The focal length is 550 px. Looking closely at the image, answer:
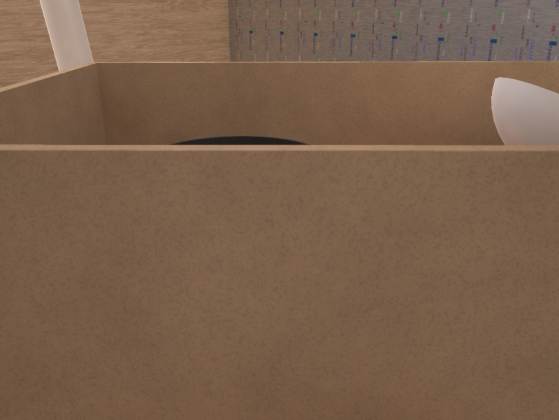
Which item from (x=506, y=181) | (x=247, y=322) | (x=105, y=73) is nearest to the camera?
(x=506, y=181)

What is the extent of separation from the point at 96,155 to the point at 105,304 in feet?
0.249

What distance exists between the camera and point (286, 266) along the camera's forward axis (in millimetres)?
263

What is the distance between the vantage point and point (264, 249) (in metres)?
0.260

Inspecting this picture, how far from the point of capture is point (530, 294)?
0.265 metres

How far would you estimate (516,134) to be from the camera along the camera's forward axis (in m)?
0.458

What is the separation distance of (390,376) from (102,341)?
0.149 metres

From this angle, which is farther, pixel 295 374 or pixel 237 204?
pixel 295 374

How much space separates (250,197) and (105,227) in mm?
70

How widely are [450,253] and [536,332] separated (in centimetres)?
6.3

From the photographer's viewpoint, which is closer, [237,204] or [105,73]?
[237,204]

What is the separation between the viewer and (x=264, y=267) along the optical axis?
0.263 m

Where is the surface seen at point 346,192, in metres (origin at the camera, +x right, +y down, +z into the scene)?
(0.031, -0.008, 0.249)

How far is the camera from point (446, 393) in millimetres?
286

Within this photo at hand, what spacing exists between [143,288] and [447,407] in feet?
0.556

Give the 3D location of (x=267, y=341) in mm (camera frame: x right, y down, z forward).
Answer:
(-6, 66, 278)

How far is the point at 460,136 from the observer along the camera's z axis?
63.3 cm

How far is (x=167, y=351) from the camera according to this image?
28.1cm

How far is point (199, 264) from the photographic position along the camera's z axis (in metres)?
0.264

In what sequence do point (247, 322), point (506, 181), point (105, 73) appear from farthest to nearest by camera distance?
point (105, 73) → point (247, 322) → point (506, 181)

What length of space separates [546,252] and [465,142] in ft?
1.313

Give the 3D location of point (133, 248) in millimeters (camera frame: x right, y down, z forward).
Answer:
(-69, 18, 261)

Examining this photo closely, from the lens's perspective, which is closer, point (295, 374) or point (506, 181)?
point (506, 181)
